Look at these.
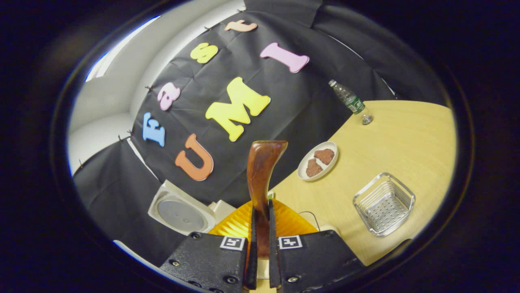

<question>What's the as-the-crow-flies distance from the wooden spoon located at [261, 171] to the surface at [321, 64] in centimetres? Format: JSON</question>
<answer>{"result_cm": 82.3}</answer>
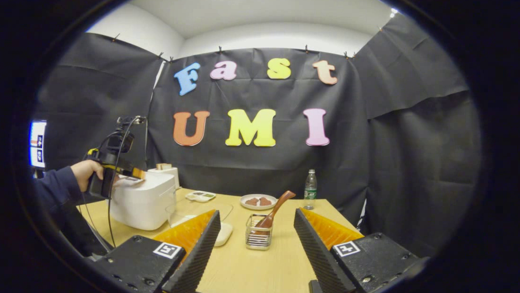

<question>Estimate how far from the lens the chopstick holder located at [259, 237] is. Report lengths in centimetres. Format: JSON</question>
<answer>{"result_cm": 35.4}</answer>
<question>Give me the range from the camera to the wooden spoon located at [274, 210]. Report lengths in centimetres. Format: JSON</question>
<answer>{"result_cm": 40.5}</answer>
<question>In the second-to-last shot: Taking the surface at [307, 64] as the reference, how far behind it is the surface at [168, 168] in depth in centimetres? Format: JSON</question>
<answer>{"result_cm": 26.5}</answer>
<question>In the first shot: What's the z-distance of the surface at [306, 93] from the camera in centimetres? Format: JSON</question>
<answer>{"result_cm": 61.6}</answer>
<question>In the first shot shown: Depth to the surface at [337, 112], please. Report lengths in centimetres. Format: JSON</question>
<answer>{"result_cm": 63.4}</answer>
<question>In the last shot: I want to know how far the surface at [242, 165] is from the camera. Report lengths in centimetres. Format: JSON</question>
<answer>{"result_cm": 101.8}</answer>
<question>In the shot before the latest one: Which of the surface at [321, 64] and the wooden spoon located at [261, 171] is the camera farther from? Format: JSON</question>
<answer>{"result": "surface at [321, 64]"}</answer>
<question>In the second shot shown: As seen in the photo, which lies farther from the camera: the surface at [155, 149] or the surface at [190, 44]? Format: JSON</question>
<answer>{"result": "surface at [190, 44]"}</answer>
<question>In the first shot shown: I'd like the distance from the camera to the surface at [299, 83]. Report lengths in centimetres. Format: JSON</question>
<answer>{"result_cm": 60.2}</answer>
